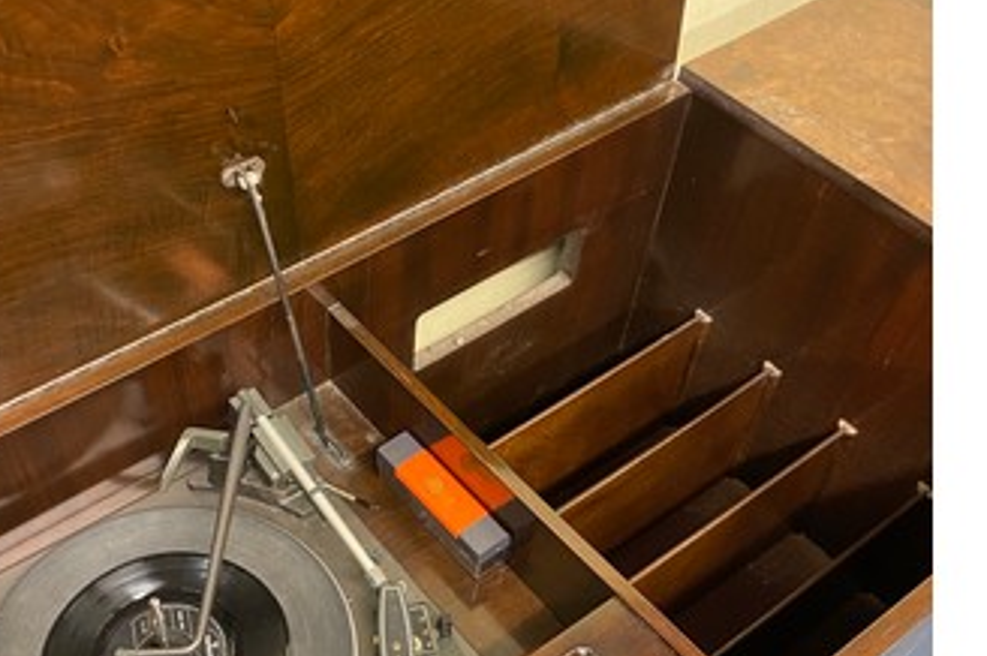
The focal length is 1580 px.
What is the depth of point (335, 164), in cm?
119.2
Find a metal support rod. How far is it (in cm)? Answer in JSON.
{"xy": [257, 203], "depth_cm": 113.8}
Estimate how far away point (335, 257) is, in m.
1.252
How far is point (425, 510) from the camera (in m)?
1.185
